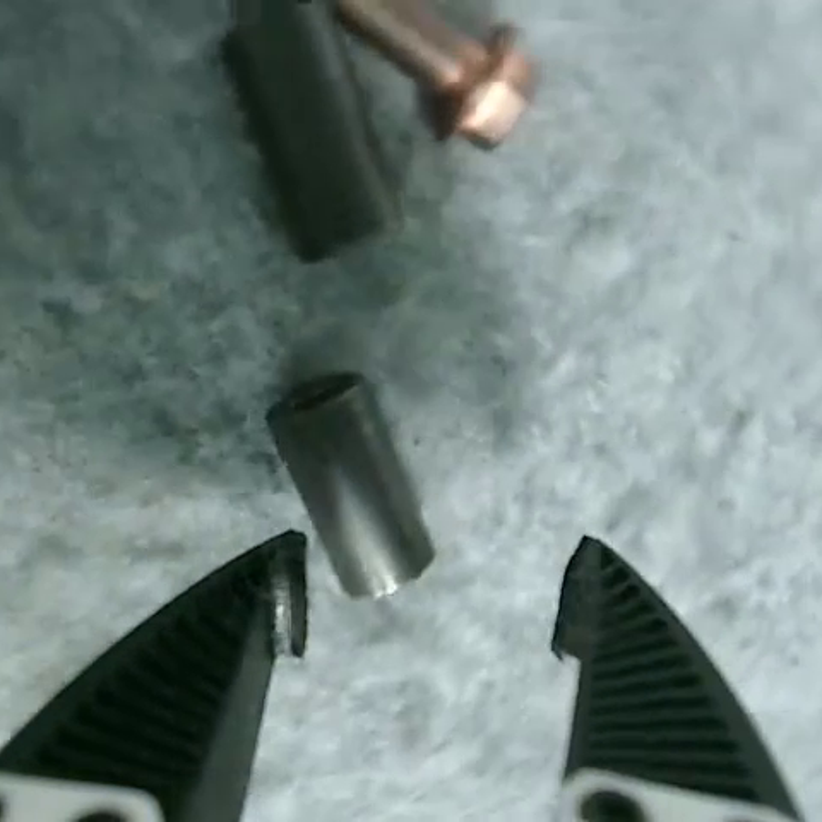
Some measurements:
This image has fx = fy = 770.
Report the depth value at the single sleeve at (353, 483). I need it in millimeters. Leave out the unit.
126

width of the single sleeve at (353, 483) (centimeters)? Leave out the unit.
1.8

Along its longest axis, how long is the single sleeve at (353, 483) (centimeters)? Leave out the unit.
3.9

